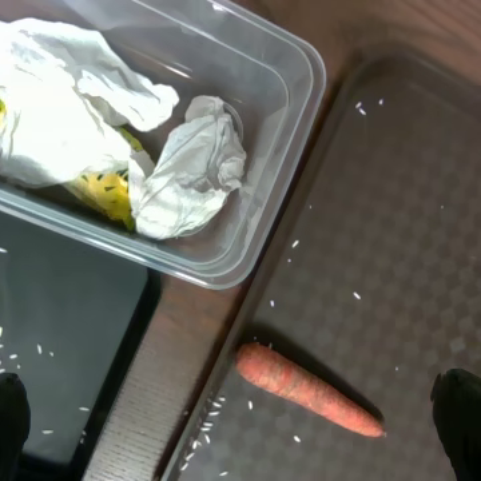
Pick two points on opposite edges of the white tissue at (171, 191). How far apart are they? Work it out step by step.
Physical size ≈ 9.1 cm
Opposite edges: (136, 228), (233, 127)
Size in pixels = √((233 - 136)² + (228 - 127)²) = 140 px
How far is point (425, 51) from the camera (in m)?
0.33
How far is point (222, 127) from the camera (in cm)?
27.9
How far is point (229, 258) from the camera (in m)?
0.22
